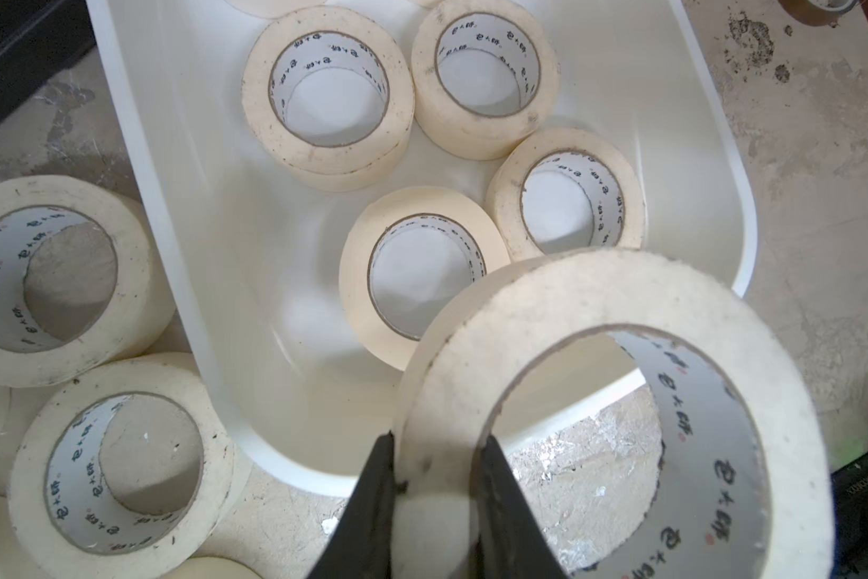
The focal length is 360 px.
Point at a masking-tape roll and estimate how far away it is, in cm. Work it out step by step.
Location: (473, 21)
Edges: (414, 81), (559, 70)
Size in pixels = √((559 - 414)² + (81 - 70)²) = 145 px
Actual size ≈ 11.3 cm
Distance from the camera = focal length × actual size / size in pixels = 360 × 11.3 / 145 = 28.1 cm
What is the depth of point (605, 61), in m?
0.285
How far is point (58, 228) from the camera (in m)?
0.239
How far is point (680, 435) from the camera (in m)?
0.113
